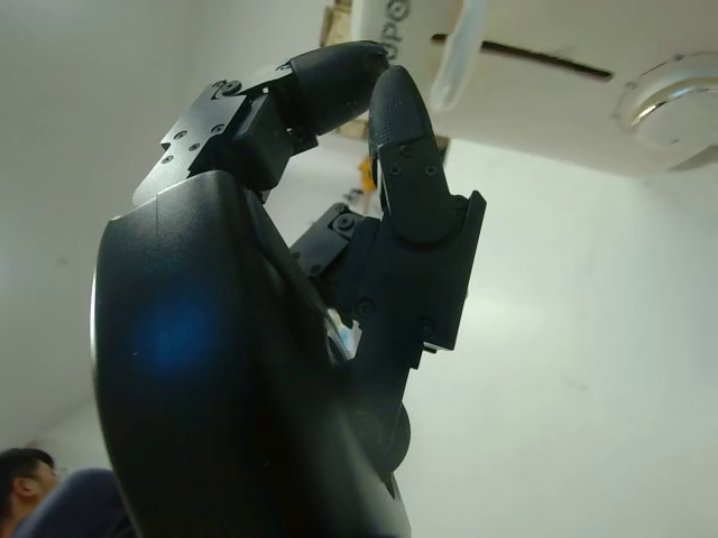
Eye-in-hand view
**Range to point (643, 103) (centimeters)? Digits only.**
11.3

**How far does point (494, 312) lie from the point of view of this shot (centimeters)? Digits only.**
31.7

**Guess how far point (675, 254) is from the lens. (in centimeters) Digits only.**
15.0

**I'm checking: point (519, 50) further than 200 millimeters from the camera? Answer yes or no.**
no

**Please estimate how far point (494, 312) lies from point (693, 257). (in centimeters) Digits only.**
18.3

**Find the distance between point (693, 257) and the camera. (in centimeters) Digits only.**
14.1

